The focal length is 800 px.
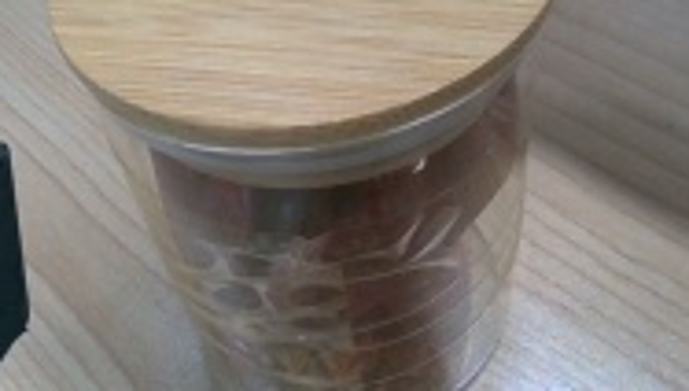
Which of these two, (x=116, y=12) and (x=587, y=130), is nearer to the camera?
(x=116, y=12)

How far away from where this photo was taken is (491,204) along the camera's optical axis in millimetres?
100

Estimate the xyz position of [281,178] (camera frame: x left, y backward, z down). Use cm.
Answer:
(0.6, -7.8, -0.2)

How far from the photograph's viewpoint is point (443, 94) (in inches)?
2.86

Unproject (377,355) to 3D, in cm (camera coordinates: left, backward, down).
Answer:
(-0.4, -11.1, 2.1)

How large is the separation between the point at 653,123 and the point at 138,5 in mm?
121

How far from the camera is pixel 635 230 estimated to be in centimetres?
15.1

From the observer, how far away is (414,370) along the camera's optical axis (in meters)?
0.118

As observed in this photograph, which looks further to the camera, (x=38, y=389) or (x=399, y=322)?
(x=38, y=389)

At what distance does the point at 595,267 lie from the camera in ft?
0.480

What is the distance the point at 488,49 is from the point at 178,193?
3.5 cm

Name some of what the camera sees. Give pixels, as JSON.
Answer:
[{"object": "glass jar", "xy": [329, 130]}]

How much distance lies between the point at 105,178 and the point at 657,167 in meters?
0.114

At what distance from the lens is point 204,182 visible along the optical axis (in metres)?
0.080

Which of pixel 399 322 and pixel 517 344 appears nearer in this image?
pixel 399 322

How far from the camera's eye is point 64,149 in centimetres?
17.9

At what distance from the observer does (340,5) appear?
0.080m
